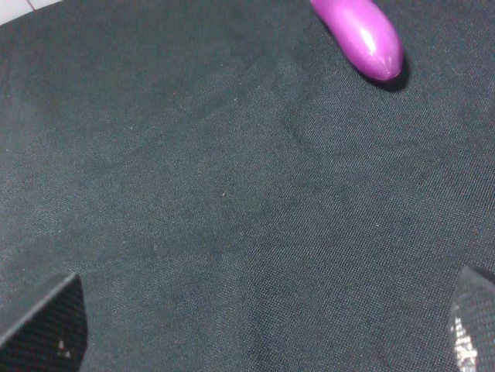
planar fingertip move to the purple eggplant	Right: 10 cm / up: 3 cm
the purple eggplant along-axis offset from the jaw tips	36 cm
